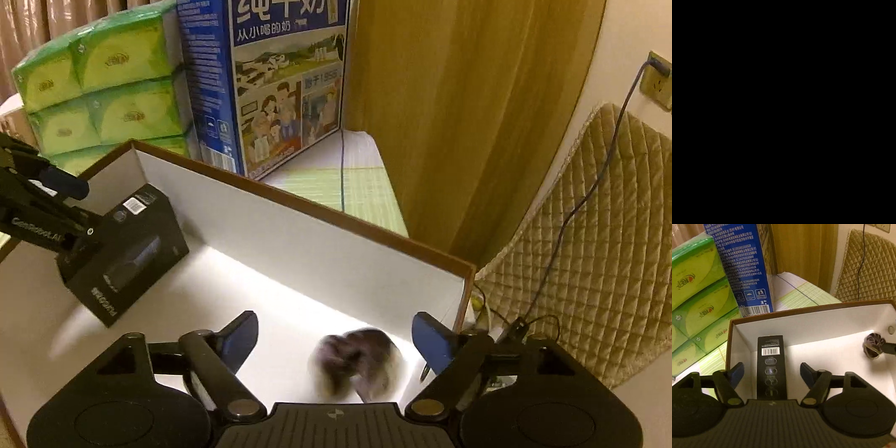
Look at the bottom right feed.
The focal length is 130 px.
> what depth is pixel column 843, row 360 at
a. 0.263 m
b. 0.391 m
a
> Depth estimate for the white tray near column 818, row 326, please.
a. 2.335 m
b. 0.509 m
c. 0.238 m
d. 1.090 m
c
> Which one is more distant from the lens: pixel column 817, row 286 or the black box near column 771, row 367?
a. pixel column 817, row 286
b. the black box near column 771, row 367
a
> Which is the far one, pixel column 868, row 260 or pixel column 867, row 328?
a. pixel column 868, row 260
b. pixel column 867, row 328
a
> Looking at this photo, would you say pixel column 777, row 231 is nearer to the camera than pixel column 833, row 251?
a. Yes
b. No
a
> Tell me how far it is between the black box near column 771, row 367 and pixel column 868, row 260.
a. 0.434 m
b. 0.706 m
b
